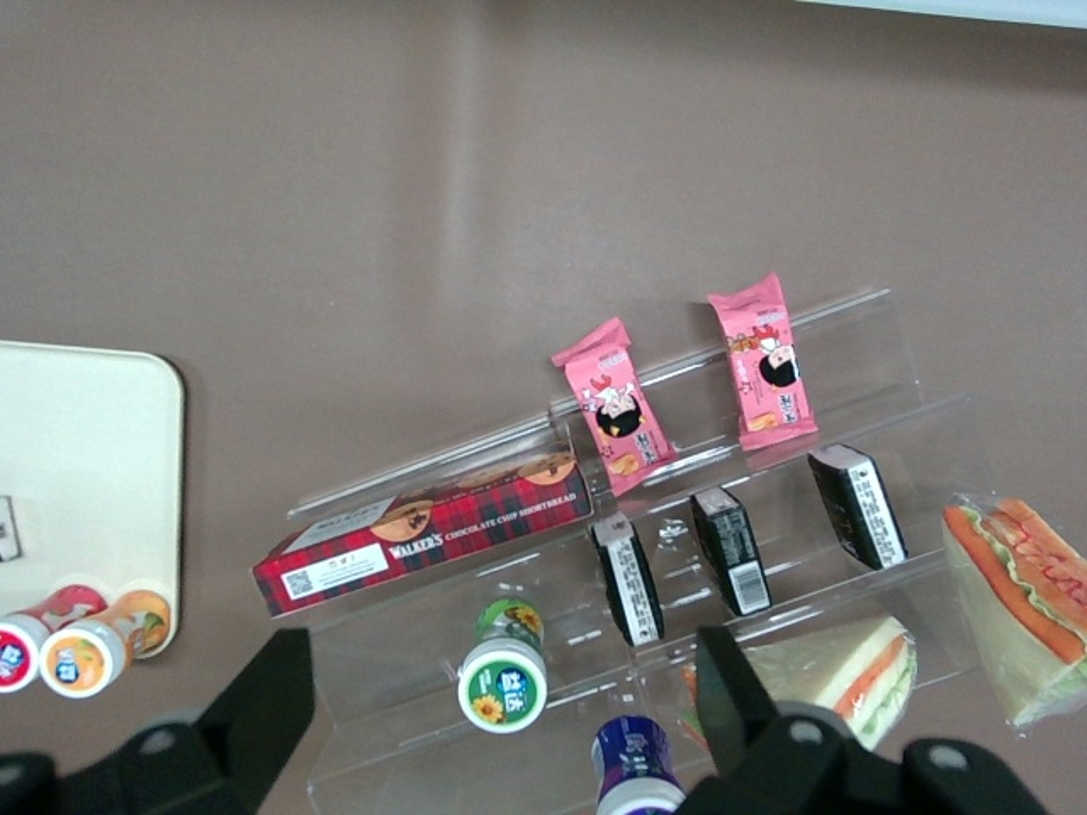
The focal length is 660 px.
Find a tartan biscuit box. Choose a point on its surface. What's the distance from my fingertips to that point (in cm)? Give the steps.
Where the fingertips would meet: pixel (509, 633), depth: about 15.5 cm
Tartan biscuit box: pixel (398, 535), depth: about 45.0 cm
Forward = object depth - fingertip depth = 45.0 - 15.5 = 29.5 cm
Right of the fingertips: about -9.5 cm
Down from the fingertips: about 3.4 cm
Distance = sqrt(forward^2 + right^2 + down^2) = sqrt(29.5^2 + (-9.5)^2 + 3.4^2) = 31.2 cm
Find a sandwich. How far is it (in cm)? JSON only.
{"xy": [1021, 578], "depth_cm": 35.5}
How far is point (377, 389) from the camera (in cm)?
55.2
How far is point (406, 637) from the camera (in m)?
0.557
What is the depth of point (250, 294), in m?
0.544
